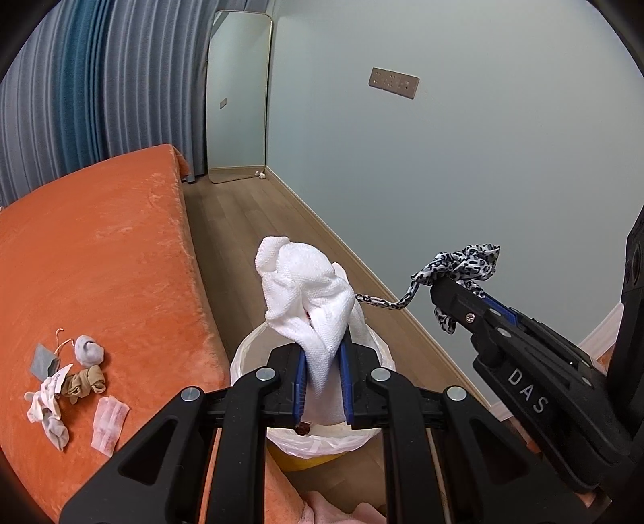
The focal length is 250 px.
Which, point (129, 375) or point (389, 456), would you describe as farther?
point (129, 375)

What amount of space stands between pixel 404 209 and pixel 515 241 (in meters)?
0.469

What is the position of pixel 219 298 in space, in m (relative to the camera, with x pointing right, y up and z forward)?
(-0.458, -0.163, 1.024)

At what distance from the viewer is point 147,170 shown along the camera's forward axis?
819 millimetres

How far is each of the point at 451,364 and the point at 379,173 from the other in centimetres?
87.9

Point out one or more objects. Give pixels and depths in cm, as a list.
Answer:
- lined trash bin (245, 354): 35.1 cm

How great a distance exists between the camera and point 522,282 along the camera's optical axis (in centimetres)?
59.7

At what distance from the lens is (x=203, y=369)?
0.349 m

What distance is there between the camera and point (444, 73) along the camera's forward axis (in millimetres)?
584

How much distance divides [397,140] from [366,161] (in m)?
0.205

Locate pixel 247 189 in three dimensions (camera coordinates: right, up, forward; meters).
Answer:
(-0.576, 0.550, 1.774)

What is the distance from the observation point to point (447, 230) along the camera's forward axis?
0.808 m

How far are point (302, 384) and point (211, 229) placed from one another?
146.4 cm

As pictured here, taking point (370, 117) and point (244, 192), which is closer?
point (370, 117)

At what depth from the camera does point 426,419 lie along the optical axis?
0.061 metres

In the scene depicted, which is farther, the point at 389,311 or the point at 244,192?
the point at 244,192

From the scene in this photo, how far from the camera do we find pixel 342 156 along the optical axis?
117.1 centimetres

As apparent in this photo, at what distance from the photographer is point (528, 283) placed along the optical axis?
0.578m
